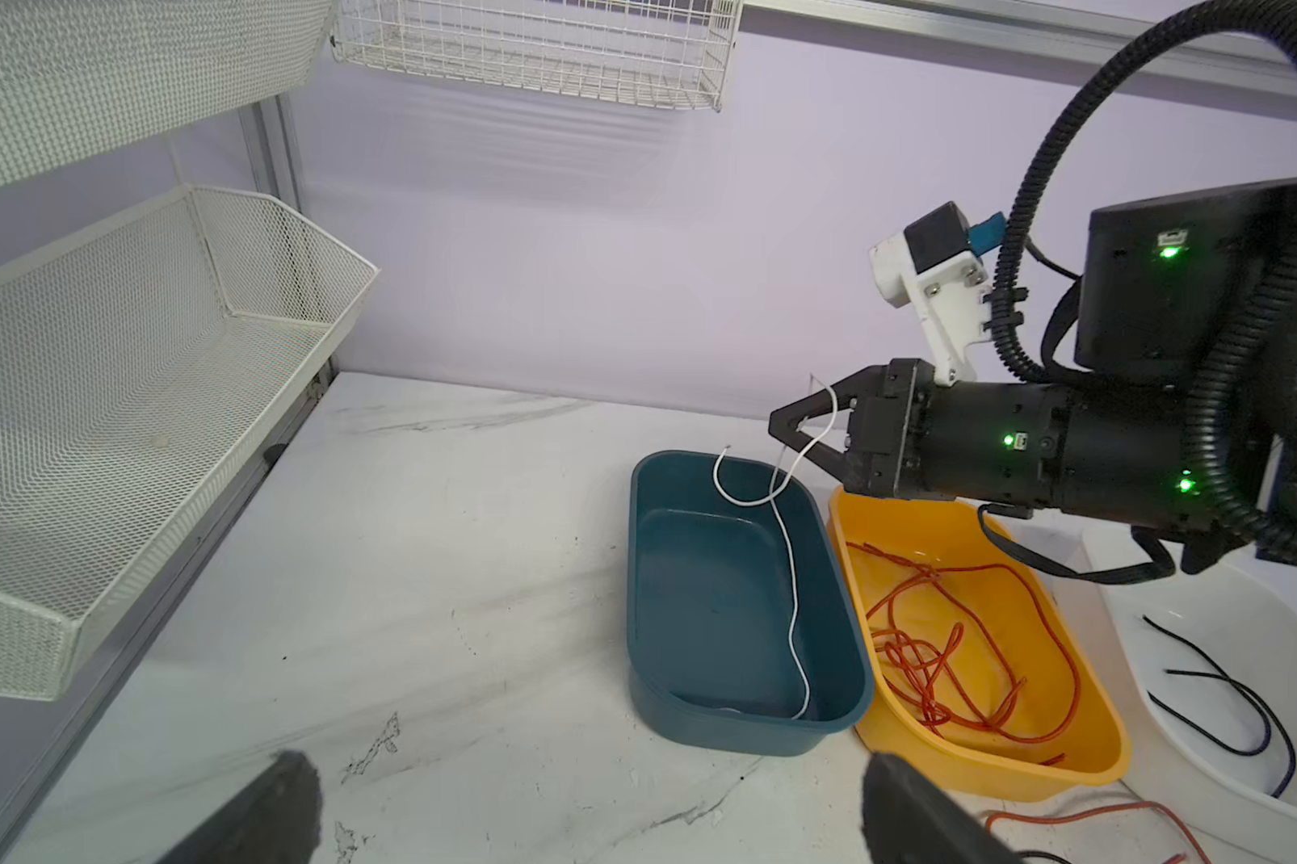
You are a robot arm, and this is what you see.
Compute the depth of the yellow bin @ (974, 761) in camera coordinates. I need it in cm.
roughly 32.6 centimeters
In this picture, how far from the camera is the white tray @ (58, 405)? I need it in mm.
roughly 317 millimeters
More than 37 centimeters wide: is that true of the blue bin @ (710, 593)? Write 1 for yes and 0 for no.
0
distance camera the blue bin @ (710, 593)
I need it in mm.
roughly 470 millimeters
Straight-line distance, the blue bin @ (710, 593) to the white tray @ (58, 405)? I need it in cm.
roughly 45.8 centimeters
